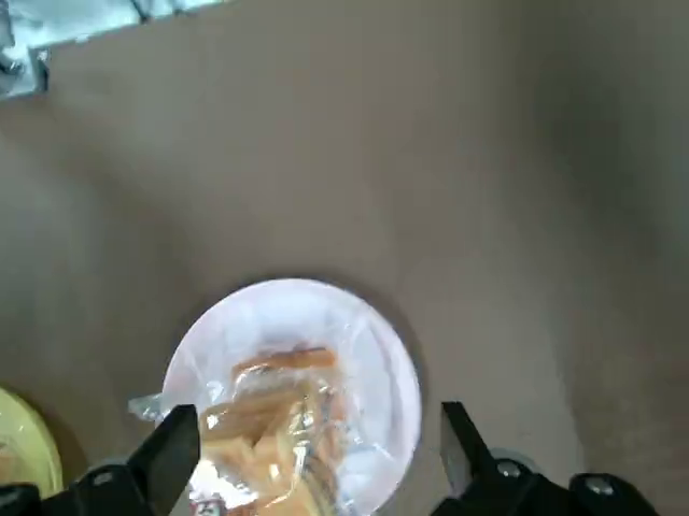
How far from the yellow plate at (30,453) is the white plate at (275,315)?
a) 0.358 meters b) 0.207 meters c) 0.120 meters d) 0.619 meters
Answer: b)
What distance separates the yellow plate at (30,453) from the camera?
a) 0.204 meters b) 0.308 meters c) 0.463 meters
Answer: b)
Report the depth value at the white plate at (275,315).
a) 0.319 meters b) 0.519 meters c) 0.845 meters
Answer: a)
